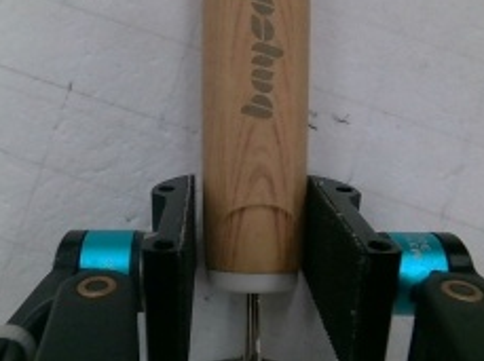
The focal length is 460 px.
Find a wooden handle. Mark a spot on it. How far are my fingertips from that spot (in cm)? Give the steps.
Where the fingertips would meet: pixel (248, 217), depth ≈ 11.2 cm
Wooden handle: pixel (254, 85), depth ≈ 8.2 cm
Forward = object depth − fingertip depth = 8.2 − 11.2 = -3.0 cm
Right of the fingertips ≈ -0.2 cm
Down from the fingertips ≈ -2.6 cm
Straight-line distance = √(forward² + right² + down²) = √((-3.0)² + (-0.2)² + (-2.6)²) = 4.0 cm
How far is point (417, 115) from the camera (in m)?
0.111
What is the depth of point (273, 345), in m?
0.108
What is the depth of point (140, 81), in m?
0.111
